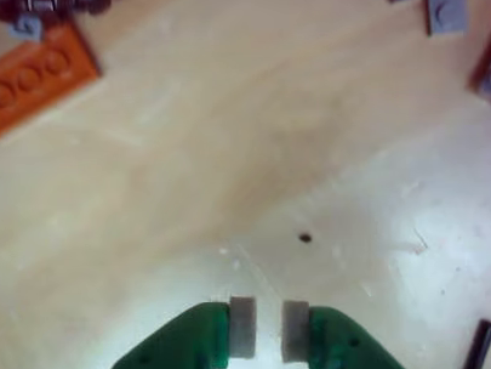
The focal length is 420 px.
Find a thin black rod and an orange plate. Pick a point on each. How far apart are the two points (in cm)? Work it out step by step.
Thin black rod: at (473, 367), depth ≈ 18.2 cm
Orange plate: at (32, 79), depth ≈ 18.6 cm
Offset across the image ≈ 22.9 cm
Depth offset = 18.6 - 18.2 = 0.4 cm
Total distance = √(offset across the image² + depth offset²) = √(22.9² + 0.4²) = 22.9 cm
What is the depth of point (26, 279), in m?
0.198
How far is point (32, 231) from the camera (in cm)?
19.6
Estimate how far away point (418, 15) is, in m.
0.176
